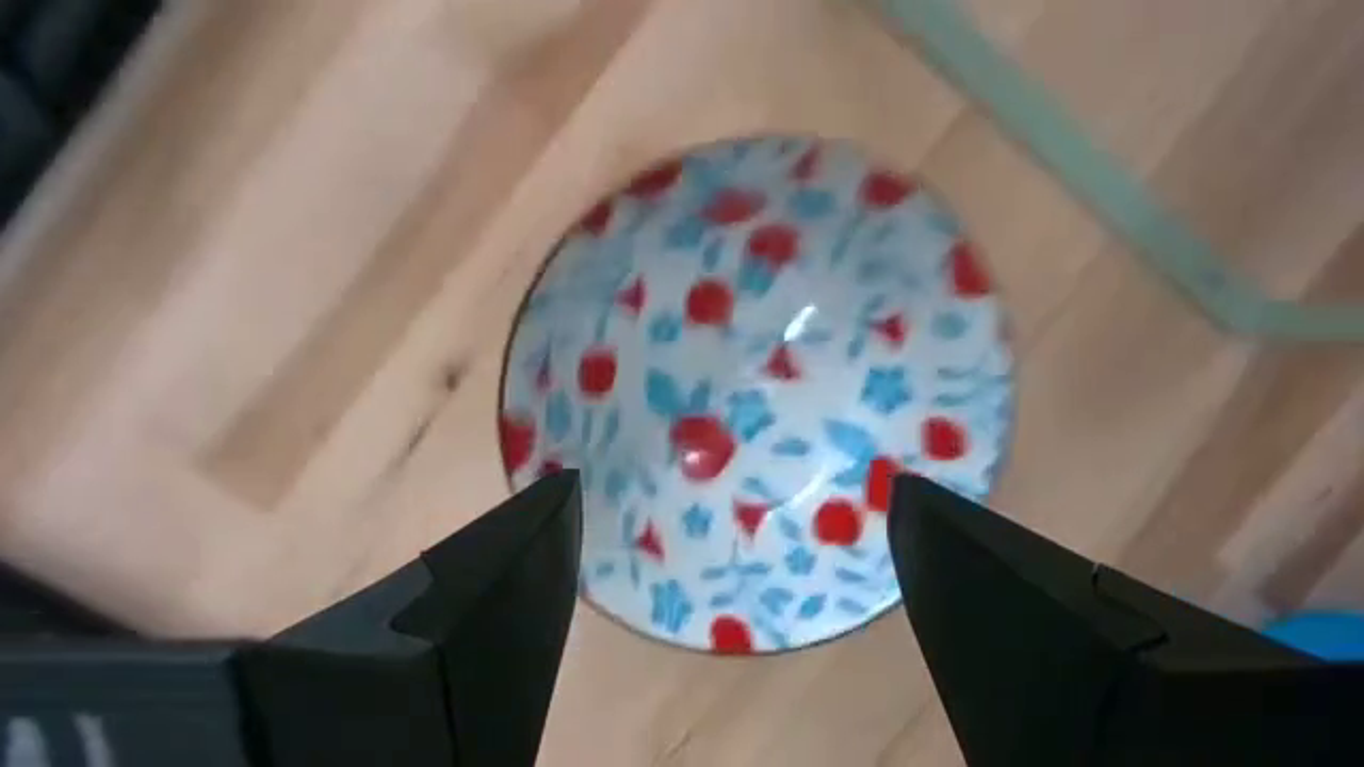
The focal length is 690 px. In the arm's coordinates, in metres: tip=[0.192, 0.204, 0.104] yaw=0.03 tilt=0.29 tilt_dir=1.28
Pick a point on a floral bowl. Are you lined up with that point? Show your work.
Floral bowl: pixel (759, 384)
Spot straight below the gripper: (695, 433)
Gap right in the image ≈ 0.018 m
Gap up in the image ≈ 0.013 m
Image right, in the arm's axes = (cos(yaw), sin(yaw)) = (cos(0.03), sin(0.03)) = (1.000, 0.030)
Image up, in the arm's axes = (-sin(yaw), cos(yaw)) = (-0.030, 1.000)
Move = gap right · image right + gap up · image up = 0.018 · (1.000, 0.030) + 0.013 · (-0.030, 1.000) = (0.018, 0.014) m
New position = tip + move = (0.192, 0.204) + (0.018, 0.014) = (0.210, 0.218) m
Length of the move = √(0.018² + 0.014²) = 0.023 m
Lined up (within 0.02 m)? 0.023 ≥ 0.02, so no
